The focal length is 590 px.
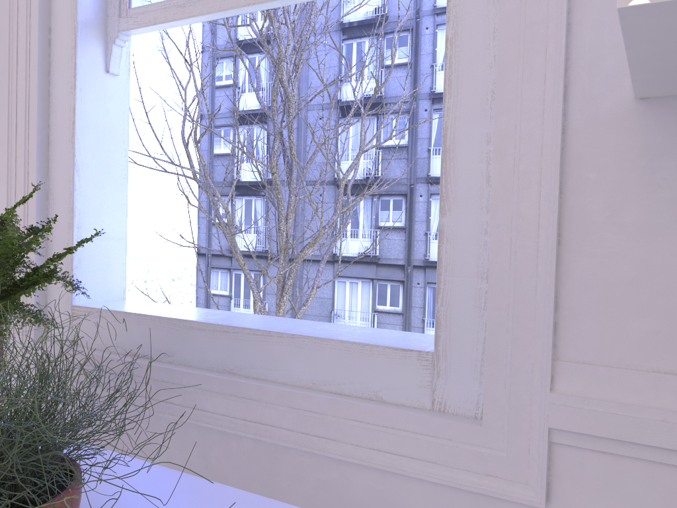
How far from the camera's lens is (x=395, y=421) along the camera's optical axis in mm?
1082

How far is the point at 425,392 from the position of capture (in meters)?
1.09

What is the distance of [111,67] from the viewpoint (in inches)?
64.5

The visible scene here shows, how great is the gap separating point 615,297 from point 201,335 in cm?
88

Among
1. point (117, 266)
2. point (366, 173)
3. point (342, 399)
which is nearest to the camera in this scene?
point (342, 399)

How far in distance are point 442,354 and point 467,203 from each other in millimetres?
279

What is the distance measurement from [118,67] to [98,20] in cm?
13

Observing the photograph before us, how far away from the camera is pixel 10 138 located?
1616 mm

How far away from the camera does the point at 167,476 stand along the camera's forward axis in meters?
0.94

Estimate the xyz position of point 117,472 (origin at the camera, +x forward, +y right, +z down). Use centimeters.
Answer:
(95, -36, 36)

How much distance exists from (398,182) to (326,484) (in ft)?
12.2

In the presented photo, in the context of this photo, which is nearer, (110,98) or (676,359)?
(676,359)

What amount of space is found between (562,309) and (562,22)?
0.45 meters

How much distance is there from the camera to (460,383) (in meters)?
1.06

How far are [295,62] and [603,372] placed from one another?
2.48 metres

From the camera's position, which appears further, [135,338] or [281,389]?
[135,338]

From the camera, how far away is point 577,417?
91 cm

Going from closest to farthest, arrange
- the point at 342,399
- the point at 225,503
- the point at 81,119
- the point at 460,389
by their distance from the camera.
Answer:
the point at 225,503
the point at 460,389
the point at 342,399
the point at 81,119

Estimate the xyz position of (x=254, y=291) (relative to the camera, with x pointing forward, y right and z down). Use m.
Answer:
(3.12, -0.45, 0.20)

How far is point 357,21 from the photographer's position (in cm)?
484

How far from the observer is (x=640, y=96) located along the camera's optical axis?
87cm

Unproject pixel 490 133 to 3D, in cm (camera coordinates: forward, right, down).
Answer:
(103, 27, -21)
